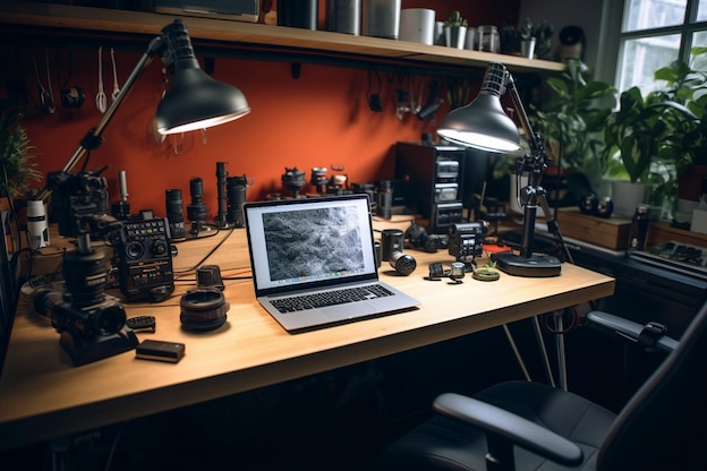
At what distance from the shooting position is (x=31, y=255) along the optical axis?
5.40ft

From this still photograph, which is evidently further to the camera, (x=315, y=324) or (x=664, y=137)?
(x=664, y=137)

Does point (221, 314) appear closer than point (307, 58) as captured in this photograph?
Yes

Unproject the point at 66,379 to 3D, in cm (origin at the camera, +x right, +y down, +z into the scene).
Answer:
(-63, 31, 114)

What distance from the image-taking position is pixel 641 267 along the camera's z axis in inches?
80.3

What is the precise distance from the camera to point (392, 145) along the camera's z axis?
2620mm

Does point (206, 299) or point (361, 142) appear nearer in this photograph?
point (206, 299)

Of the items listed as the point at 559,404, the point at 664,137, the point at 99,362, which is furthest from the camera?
the point at 664,137

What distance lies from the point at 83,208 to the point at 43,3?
0.66 m

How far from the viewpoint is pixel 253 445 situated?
2.03 metres

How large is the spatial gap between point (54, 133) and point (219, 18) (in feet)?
2.42

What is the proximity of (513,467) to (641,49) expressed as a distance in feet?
7.34

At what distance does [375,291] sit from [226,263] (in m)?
0.58

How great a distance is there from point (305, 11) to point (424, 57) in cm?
64

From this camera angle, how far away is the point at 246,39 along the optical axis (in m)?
1.88

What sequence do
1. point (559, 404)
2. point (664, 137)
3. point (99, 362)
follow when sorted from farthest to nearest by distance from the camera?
1. point (664, 137)
2. point (559, 404)
3. point (99, 362)

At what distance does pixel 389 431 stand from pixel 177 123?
154 centimetres

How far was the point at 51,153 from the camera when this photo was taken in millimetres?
1884

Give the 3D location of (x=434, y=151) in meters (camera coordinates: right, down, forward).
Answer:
(0.36, -0.37, 2.30)

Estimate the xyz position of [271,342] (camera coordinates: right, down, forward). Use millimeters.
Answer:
(-210, 273, 1335)

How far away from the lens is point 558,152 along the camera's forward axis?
2.47 m

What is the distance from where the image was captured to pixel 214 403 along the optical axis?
1.93 metres

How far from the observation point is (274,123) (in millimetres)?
2272
